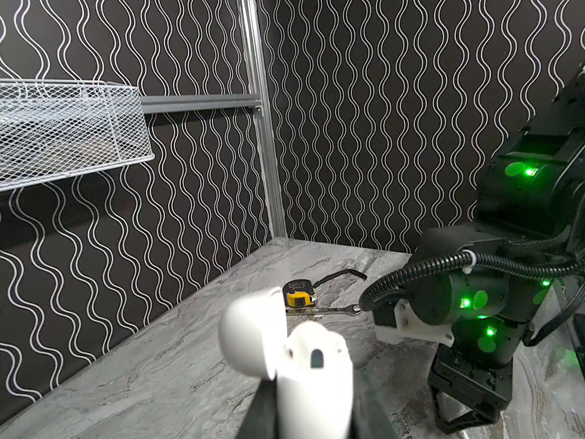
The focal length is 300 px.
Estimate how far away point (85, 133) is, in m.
0.42
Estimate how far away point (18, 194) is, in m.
0.47
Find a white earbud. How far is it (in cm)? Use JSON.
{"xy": [315, 368], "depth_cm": 7.3}
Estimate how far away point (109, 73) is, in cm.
57.5
